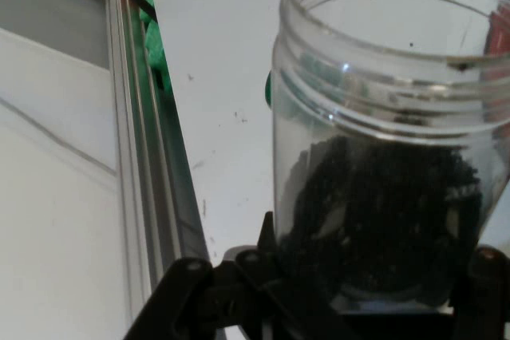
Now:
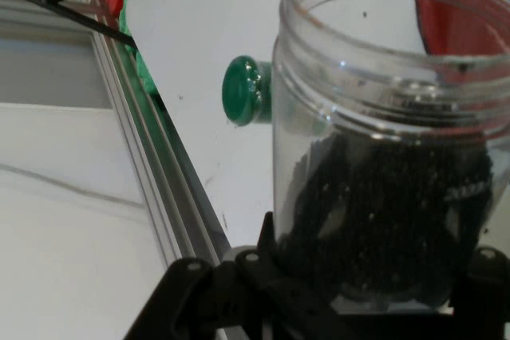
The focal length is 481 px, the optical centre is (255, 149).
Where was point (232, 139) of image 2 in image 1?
[235, 131]
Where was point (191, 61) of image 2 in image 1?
[213, 46]
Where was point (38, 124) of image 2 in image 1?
[32, 63]
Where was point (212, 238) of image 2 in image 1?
[178, 223]
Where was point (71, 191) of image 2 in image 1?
[48, 138]
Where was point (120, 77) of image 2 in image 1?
[126, 42]
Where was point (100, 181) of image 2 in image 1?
[79, 137]
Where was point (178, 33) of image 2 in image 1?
[206, 15]
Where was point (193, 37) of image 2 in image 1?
[221, 23]
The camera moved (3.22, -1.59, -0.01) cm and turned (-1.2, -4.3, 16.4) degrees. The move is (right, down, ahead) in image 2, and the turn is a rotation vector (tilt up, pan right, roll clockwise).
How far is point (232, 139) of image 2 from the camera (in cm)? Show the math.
Same point in image 1: (235, 131)
Lens distortion: small
With the camera's turn undone = (235, 131) rotated by (1.2, 4.3, -16.4) degrees = (265, 122)
Shift in x = 265 − 232 = 33 px
Pixels from centre = 265 − 255 = 10 px
Depth = (focal length × move right − pixels from centre × move ahead) / shift = (481 × 3.22 − 10 × (-0.01)) / 33 = (1548.82 − (-0.1)) / 33 = 1548.92 / 33 = 46.9 cm
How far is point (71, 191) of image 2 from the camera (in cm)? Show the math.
Same point in image 1: (48, 138)
Lens distortion: small
With the camera's turn undone = (48, 138) rotated by (1.2, 4.3, -16.4) degrees = (93, 181)
Shift in x = 93 − 71 = 22 px
Pixels from centre = 93 − 255 = -162 px
Depth = (focal length × move right − pixels from centre × move ahead) / shift = (481 × 3.22 − (-162) × (-0.01)) / 22 = (1548.82 − 1.62) / 22 = 1547.2 / 22 = 70.3 cm
